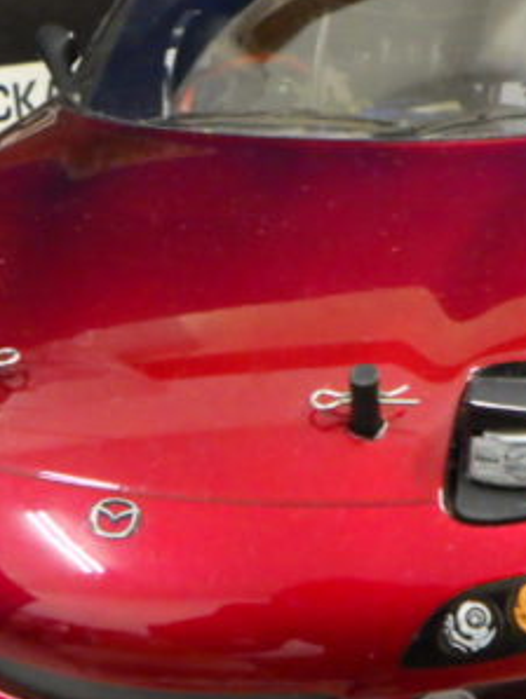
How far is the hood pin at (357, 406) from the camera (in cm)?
19.9
